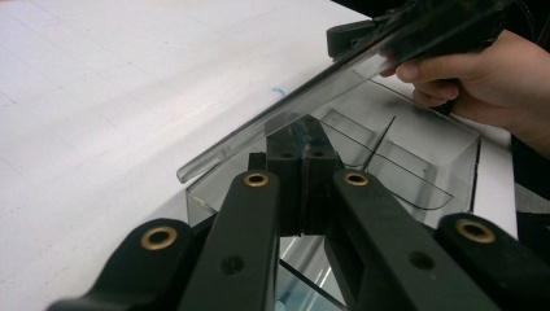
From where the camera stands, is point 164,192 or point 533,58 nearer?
point 164,192

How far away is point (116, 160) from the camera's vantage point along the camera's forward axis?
0.594ft

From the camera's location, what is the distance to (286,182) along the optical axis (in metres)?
0.088

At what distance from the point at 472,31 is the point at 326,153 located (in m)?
0.209

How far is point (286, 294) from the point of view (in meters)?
0.146

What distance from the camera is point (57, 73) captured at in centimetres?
22.6

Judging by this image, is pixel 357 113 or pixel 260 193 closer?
pixel 260 193

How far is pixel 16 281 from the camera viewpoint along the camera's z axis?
0.413 feet

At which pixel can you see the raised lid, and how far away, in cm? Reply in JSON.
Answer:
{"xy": [279, 122], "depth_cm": 10.7}

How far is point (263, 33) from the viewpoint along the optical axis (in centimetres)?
35.9

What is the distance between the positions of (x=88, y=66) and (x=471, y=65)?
1.050ft

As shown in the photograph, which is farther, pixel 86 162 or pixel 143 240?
pixel 86 162

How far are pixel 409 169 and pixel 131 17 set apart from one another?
0.331 metres

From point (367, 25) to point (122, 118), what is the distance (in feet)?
0.691

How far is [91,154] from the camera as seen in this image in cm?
18.0

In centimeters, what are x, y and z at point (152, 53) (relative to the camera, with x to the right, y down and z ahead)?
(-12.0, -10.0, 27.4)

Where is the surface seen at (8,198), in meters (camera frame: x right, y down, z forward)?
(-0.143, 0.023, 0.150)

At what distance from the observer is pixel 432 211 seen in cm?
20.9
